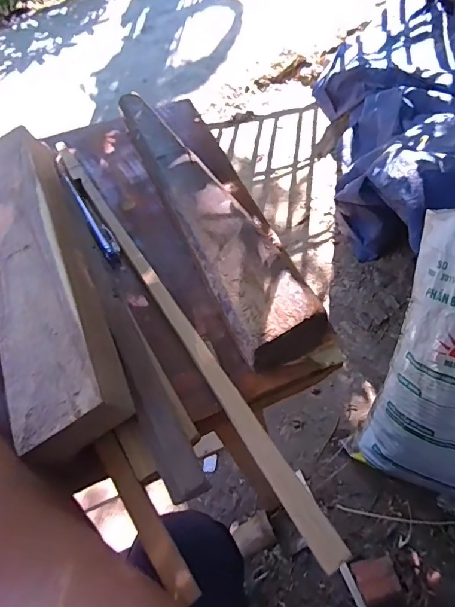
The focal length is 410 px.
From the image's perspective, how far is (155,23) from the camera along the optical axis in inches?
94.92

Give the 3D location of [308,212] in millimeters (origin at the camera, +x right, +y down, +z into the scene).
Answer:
(326, -363, 1567)

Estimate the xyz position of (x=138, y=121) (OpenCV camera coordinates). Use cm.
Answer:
(-8.6, -18.4, 42.2)

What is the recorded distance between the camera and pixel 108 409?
0.244 meters

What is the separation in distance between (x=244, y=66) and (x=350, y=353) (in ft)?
5.490

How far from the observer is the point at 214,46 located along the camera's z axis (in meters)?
2.179

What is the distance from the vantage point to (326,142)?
1759 mm

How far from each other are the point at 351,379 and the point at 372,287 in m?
0.338

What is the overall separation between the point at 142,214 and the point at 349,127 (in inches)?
56.48

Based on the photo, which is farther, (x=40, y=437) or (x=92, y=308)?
(x=92, y=308)

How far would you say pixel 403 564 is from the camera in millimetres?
900

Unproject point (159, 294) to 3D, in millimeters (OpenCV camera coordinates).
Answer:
(-50, -8, 329)

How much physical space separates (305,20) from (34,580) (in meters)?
2.545

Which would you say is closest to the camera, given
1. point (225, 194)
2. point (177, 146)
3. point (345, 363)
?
point (225, 194)

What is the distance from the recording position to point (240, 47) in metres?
2.151

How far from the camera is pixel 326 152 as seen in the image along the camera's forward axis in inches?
67.32

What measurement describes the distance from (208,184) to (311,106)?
1830 mm

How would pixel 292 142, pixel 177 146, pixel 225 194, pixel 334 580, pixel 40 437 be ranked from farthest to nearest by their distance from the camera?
pixel 292 142
pixel 334 580
pixel 177 146
pixel 225 194
pixel 40 437

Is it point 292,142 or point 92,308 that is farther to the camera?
point 292,142

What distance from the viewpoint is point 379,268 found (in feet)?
4.488

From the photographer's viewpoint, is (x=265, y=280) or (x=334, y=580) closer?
(x=265, y=280)

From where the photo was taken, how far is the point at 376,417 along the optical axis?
953 mm

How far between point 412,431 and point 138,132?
2.577 feet
